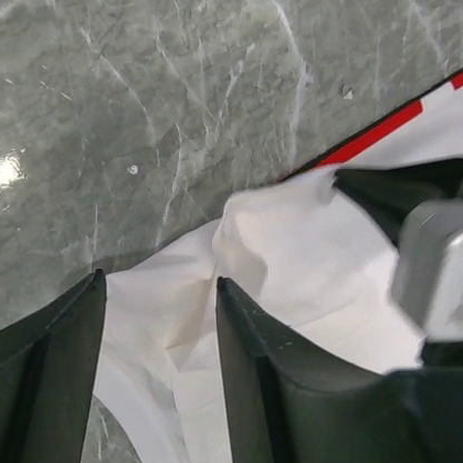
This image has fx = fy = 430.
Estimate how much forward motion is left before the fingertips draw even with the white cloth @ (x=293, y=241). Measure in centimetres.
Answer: Something like 12.1 cm.
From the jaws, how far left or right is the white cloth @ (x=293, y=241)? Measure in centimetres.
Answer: Roughly 9.1 cm to the right.
